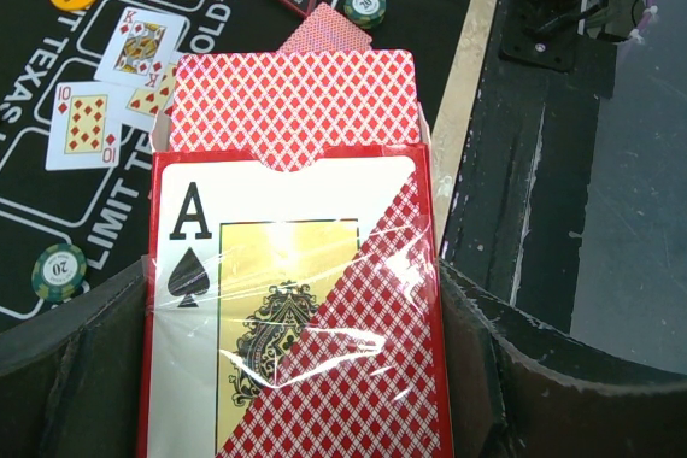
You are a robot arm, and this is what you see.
If you rotated the image a full 360 degrees, which side of the deck would the green chip at x=59, y=272 be on, right or left?
left
With +z pointing forward from the camera, does the green chip at x=59, y=272 have the lesser z coordinate compared with the deck?
no
If you pan a magnifier upward starting at the photo's bottom edge, which of the green chip at x=59, y=272 or the deck does it pass over first?
the green chip
If every pixel's x is replaced by image width minus x, does the deck then sit to the right or left of the green chip at x=59, y=272?
left
